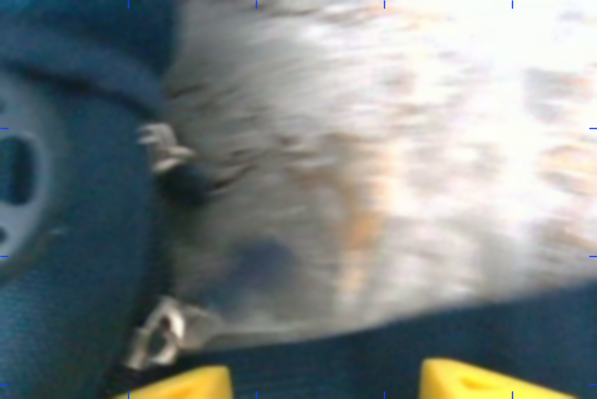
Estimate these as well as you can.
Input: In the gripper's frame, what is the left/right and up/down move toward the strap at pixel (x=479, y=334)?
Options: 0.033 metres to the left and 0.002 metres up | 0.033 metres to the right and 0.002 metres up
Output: 0.033 metres to the right and 0.002 metres up
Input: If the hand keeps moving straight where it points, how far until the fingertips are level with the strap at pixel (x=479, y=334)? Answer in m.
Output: 0.013 metres.
